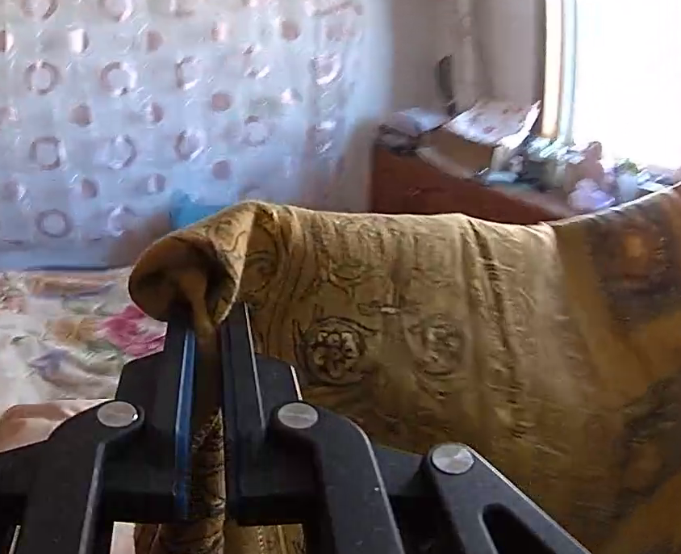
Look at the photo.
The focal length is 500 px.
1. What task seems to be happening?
The gripper seems to be lifting or moving a patterned cloth, perhaps to fold or spread it.
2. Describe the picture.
A black gripper holds the edge of a patterned golden-brown cloth in a room with a flowery bedspread, a wall hung with circle-patterned fabric, and a cluttered brown surface by a bright window.
3. Find the distance between the floral cover @ <43, 332> and the camera.
Approximately 3.4 feet.
